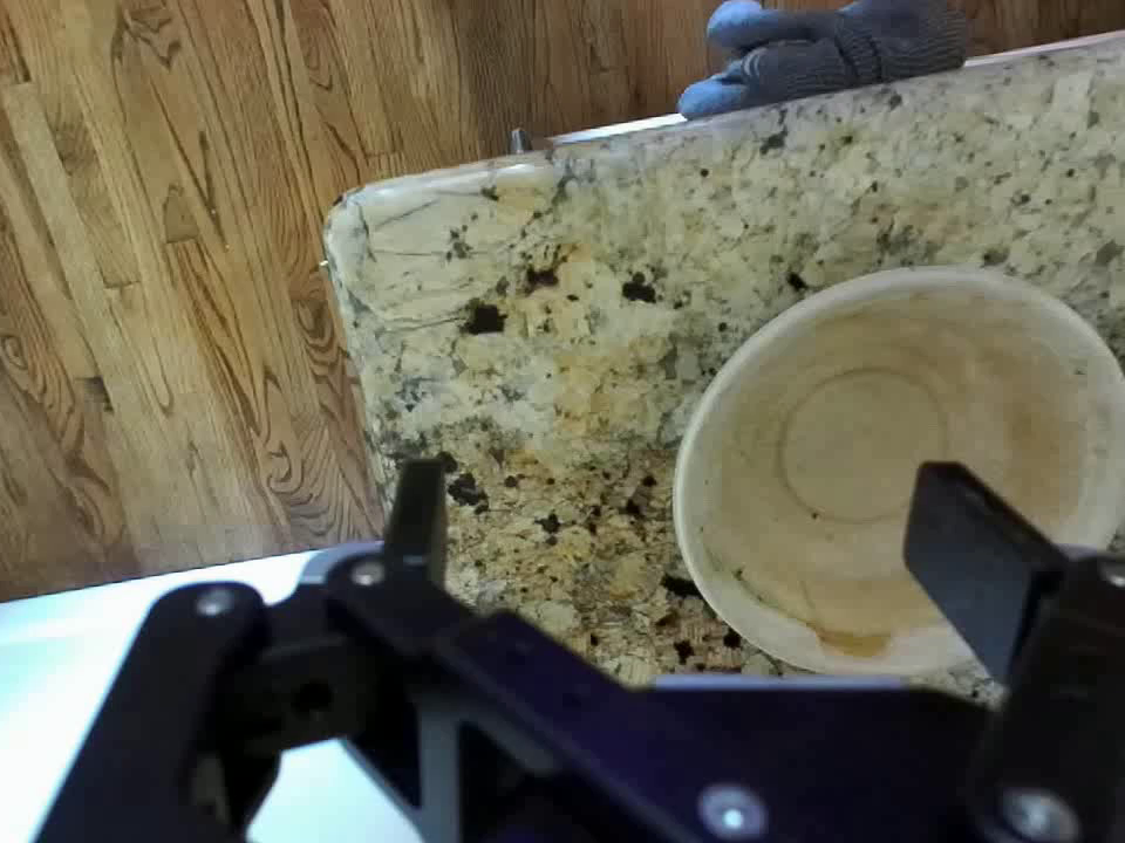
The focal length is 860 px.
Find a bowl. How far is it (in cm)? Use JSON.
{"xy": [929, 364], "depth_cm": 43.2}
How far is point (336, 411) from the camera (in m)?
1.443
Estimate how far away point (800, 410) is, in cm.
44.4
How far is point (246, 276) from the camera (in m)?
1.369
